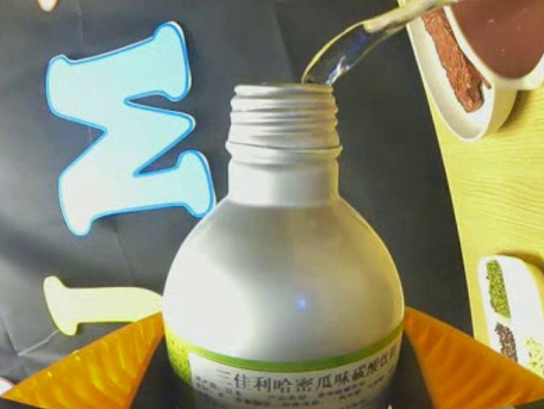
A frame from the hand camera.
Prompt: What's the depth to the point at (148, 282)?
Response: 71.4 centimetres

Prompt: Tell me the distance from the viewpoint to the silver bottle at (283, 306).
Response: 9.8 centimetres

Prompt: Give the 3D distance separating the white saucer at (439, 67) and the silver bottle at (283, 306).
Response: 33.1 centimetres

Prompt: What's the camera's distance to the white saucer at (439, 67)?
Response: 35.5 centimetres

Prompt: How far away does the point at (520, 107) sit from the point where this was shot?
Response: 26.5 centimetres

